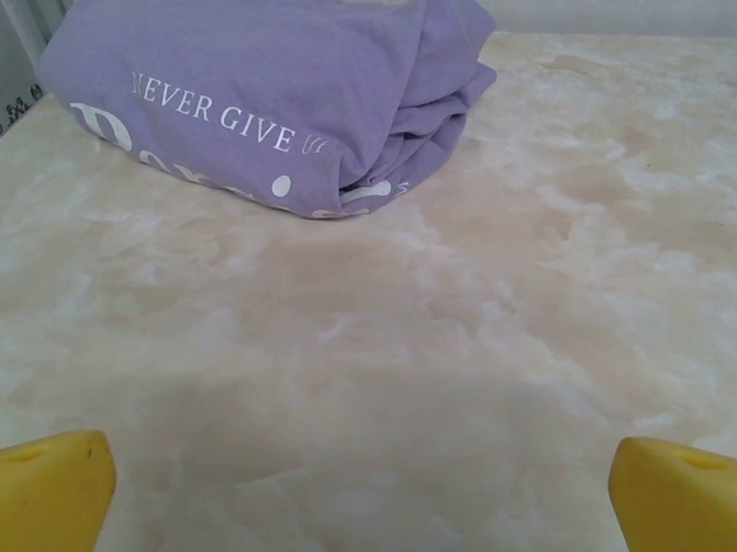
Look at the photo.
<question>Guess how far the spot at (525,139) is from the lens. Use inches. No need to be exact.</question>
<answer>around 12 inches</answer>
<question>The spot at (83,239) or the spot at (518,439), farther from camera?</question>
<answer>the spot at (83,239)</answer>
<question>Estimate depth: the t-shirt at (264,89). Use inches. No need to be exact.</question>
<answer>around 9 inches</answer>
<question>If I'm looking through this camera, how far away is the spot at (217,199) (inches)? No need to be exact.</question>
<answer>around 10 inches</answer>
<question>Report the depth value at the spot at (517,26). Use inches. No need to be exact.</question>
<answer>around 16 inches</answer>
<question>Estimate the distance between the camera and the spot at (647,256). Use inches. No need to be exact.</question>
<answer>around 9 inches</answer>
